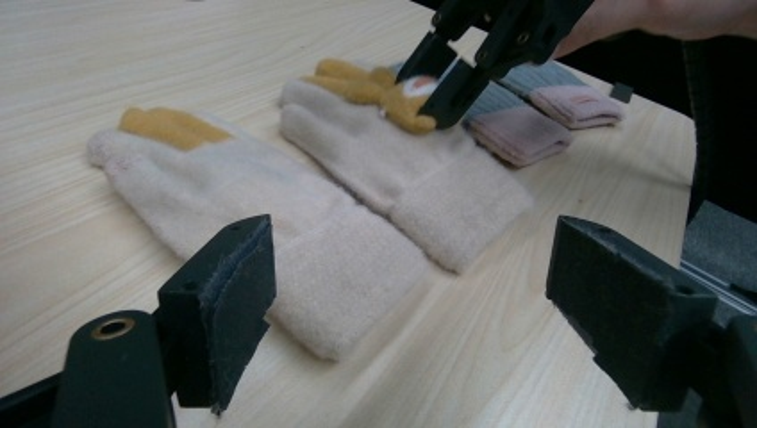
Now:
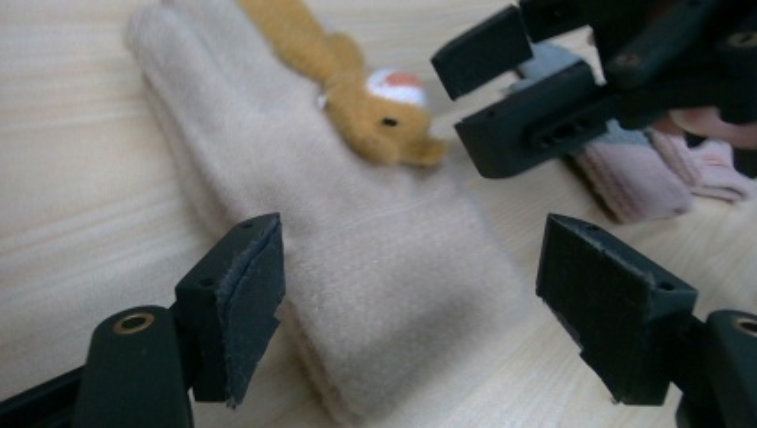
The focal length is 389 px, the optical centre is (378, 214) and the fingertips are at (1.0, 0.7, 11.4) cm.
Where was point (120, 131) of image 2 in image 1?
[99, 224]
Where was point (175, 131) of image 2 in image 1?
[149, 207]
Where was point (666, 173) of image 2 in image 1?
[545, 120]
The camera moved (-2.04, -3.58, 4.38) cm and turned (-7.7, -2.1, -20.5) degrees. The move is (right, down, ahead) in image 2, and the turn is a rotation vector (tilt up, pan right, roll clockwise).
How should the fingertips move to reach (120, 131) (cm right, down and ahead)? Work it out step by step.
Same point in image 1: (99, 224)
Lens distortion: small
Without the rotation = (99, 224) rotated by (7.7, 2.1, 20.5) degrees = (137, 77)
Parallax in y = 77 − 131 = -54 px
Pixels from centre = 77 − 214 = -137 px
Depth = (focal length × move down − pixels from centre × move ahead) ÷ parallax = (389 × (-3.58) − (-137) × 4.38) ÷ (-54) = (-1392.62 − (-600.06)) ÷ (-54) = -792.56 ÷ (-54) = 14.7 cm
Right of the camera = (x − centre x) × depth ÷ focal length = (120 − 378) × 14.7 ÷ 389 = -9.7 cm
Down from the camera = (y − centre y) × depth ÷ focal length = (131 − 214) × 14.7 ÷ 389 = -3.1 cm
From the fingertips = (right, down, depth) − fingertips = (-9.7, -3.1, 14.7) − (1.0, 0.7, 11.4) = (-10.7, -3.8, 3.3) cm
Would the fingertips close on that exact spot? no
